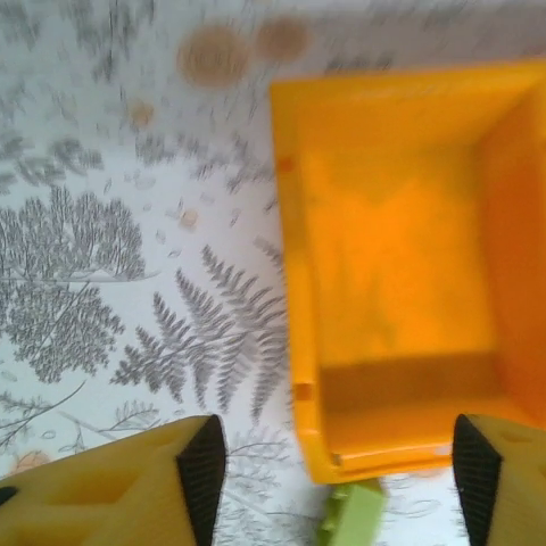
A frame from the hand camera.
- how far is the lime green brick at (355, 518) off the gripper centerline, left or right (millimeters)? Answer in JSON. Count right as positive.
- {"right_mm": 11}
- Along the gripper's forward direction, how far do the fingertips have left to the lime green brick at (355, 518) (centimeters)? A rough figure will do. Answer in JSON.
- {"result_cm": 8}
